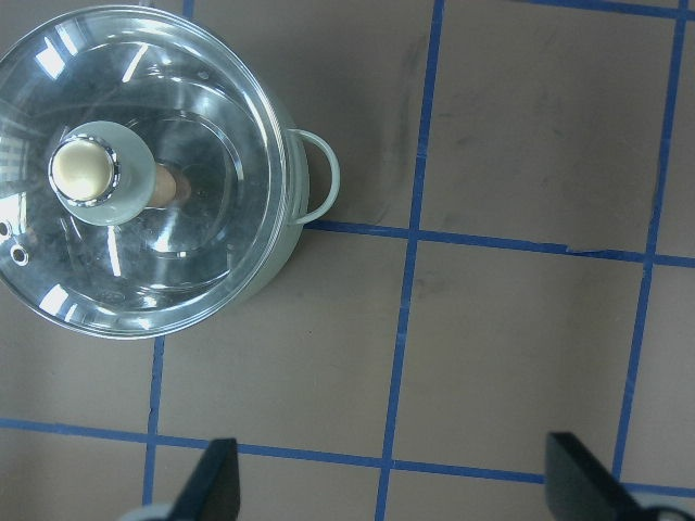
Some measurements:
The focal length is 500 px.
I'd like to know which is nearer the camera: the surface at 177,42 or the surface at 276,338. The surface at 177,42 sits closer.
Could you estimate how far the lid at pixel 207,151 is from the camera (centimetres)? About 45.5 cm from the camera.
Depth to the surface at 645,194, please. Measure in centimetres. It's roughly 49.2 cm from the lens.
The surface at 65,78 closer than the surface at 639,383? Return a boolean. True
